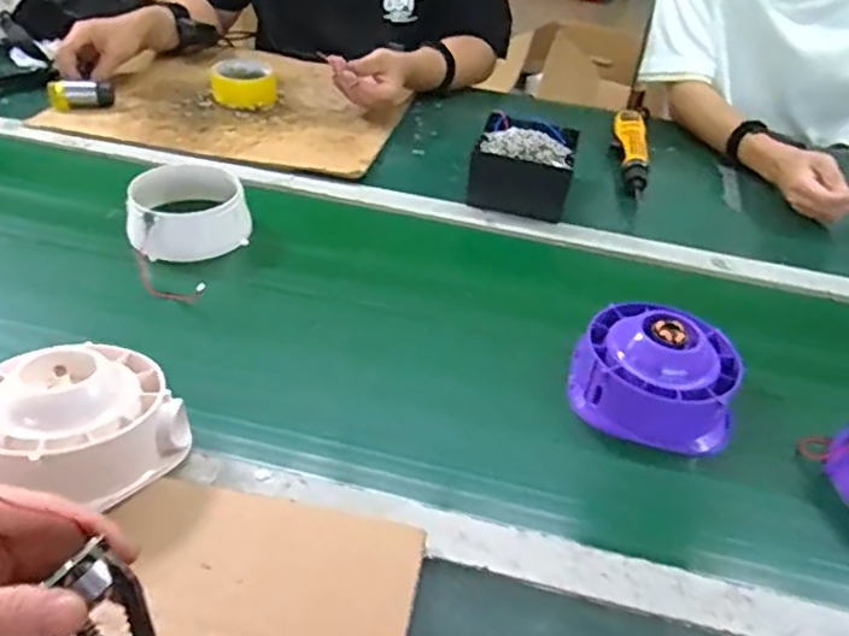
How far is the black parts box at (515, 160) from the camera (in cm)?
86.9
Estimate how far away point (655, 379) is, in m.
0.564
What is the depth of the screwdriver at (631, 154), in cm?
96.8
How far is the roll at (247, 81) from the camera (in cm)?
103.0
